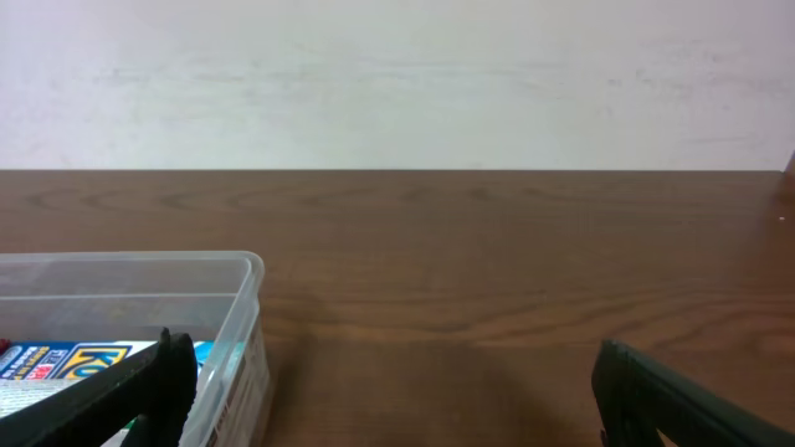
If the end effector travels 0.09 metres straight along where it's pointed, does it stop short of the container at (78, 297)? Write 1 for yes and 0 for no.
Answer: 1
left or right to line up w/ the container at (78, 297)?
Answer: left
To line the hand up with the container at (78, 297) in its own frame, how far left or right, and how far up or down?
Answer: 0.218 metres to the left, 0.090 metres down
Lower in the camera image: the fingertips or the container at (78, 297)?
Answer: the fingertips
